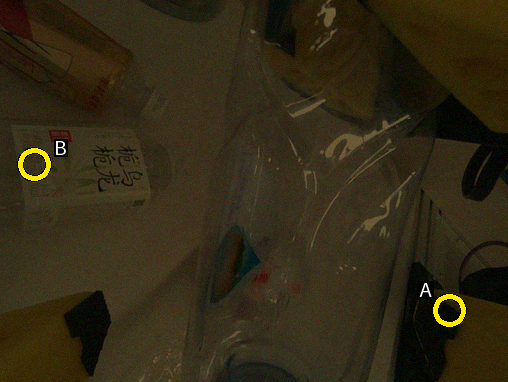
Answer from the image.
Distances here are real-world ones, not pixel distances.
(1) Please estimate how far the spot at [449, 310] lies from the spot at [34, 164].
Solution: 225mm
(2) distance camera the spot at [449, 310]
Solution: 76mm
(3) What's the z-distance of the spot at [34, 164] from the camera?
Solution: 194mm
